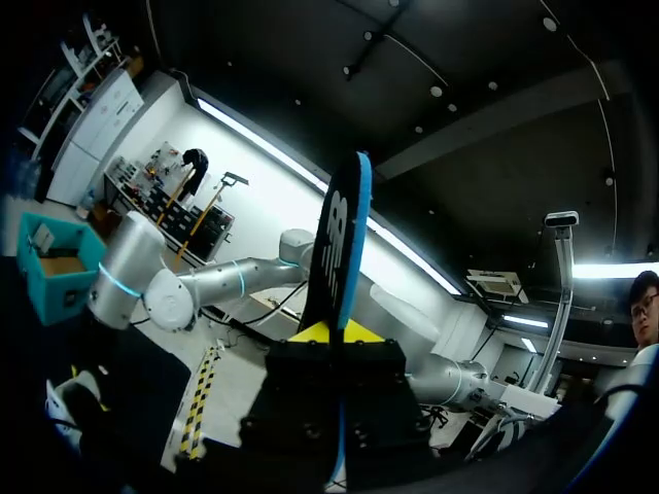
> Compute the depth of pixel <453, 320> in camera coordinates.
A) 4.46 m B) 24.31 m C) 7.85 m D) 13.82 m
A
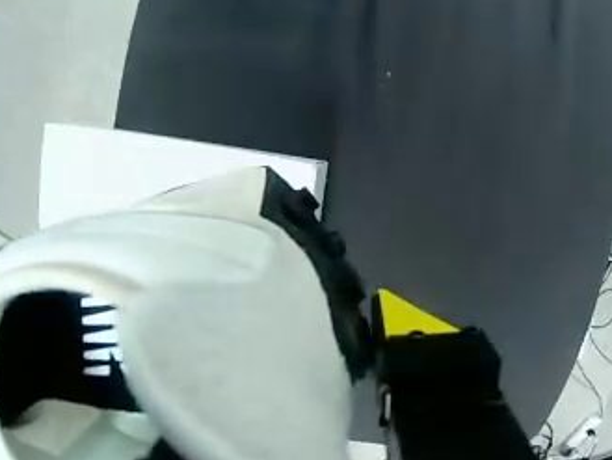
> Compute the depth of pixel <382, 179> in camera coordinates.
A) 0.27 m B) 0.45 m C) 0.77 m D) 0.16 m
B
